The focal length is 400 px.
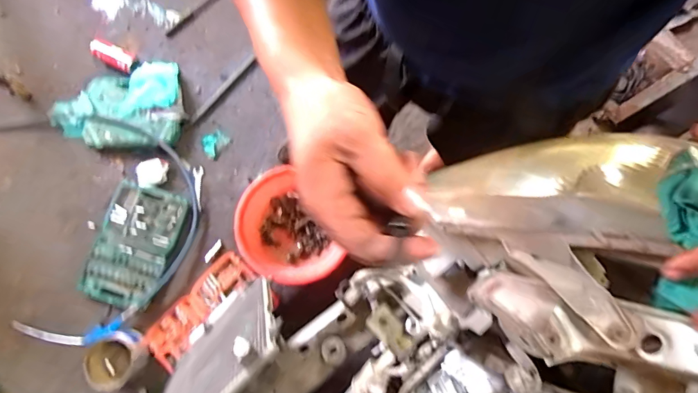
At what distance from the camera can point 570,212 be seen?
0.409 meters

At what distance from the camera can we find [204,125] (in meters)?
1.476

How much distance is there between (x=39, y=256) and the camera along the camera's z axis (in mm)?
1469

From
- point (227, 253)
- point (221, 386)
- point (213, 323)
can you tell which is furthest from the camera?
point (227, 253)

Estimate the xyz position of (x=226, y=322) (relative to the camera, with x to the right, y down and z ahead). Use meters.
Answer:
(-0.368, 0.379, 1.239)

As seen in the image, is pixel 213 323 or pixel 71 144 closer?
pixel 213 323

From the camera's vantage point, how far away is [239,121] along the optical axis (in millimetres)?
1491

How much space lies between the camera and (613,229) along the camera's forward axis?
38.3 centimetres

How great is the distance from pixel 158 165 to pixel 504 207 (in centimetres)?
131.3

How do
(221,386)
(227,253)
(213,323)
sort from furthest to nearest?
(227,253) > (213,323) > (221,386)

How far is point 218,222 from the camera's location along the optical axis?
4.664ft

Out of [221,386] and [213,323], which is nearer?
[221,386]

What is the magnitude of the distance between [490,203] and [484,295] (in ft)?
0.357

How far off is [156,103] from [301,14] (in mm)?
1314

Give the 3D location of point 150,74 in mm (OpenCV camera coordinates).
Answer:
(-717, -442, 1487)

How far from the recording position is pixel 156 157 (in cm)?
144.3

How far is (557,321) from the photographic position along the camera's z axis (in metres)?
0.379

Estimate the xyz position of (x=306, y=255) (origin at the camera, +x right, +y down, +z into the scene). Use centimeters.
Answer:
(-14.2, 19.8, 136.3)

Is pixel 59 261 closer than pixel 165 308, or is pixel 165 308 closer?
pixel 165 308

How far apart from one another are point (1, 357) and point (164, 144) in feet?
2.770

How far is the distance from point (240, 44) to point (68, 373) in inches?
50.07

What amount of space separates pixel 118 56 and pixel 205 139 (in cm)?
45.2

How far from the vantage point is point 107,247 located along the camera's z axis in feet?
4.464
